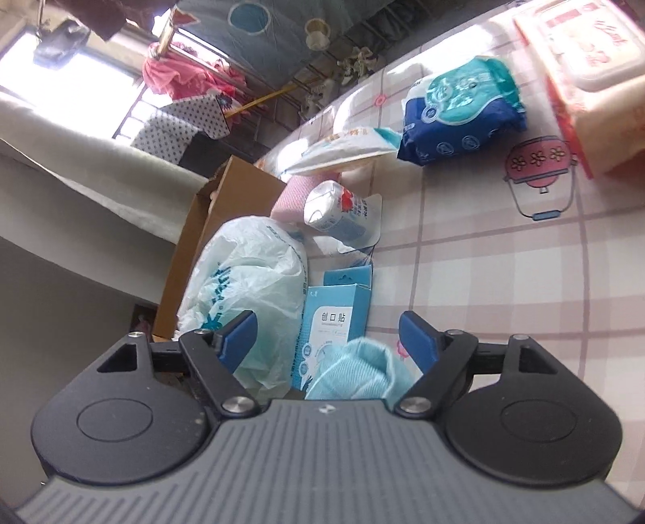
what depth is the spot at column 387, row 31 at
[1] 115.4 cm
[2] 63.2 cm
1
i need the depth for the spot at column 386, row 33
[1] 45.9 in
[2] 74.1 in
1
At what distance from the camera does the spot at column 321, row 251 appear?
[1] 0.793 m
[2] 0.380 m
2
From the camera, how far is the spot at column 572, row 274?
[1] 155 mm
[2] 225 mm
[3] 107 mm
1
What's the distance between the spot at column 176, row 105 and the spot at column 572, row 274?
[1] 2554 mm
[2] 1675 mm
2
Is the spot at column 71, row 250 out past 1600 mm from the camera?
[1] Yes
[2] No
2
